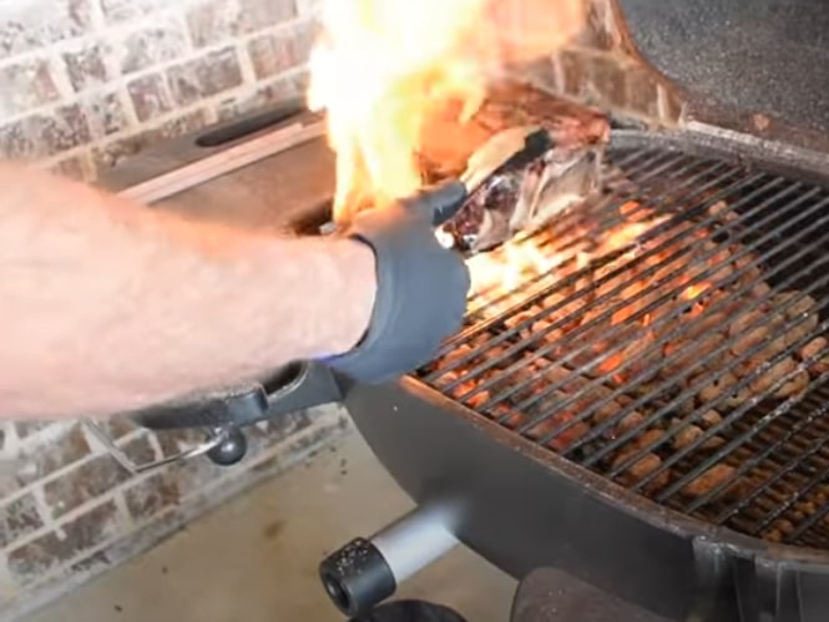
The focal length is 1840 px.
Question: depth of the heat resistant glove @ (x=409, y=284)
Use m. Round it.
Answer: 1.2 metres

Question: How far away from the viewer does the wire rack @ (x=793, y=353) sit, in m? Round it.
Answer: 1.4 metres

Question: Distance, the heat resistant glove @ (x=409, y=284) to the wire rack @ (x=793, y=353), in m? Round it.
Answer: 0.3 metres

